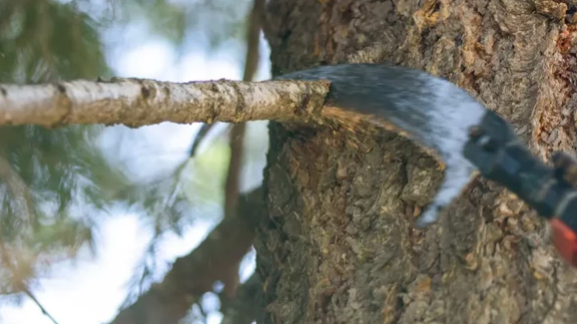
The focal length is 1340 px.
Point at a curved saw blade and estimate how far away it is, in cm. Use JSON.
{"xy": [409, 115], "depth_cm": 92.3}
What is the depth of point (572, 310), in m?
0.847
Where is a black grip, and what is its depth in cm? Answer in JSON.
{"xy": [547, 188], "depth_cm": 82.7}
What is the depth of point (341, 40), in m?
1.062
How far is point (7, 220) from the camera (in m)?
1.319
